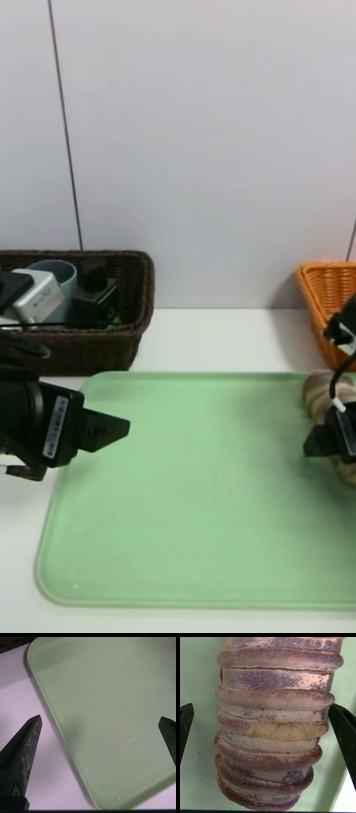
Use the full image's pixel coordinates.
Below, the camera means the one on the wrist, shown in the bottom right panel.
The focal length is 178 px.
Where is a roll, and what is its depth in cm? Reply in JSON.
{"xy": [276, 680], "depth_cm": 8.3}
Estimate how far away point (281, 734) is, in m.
0.090
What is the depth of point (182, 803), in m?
0.149
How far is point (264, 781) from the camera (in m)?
0.097
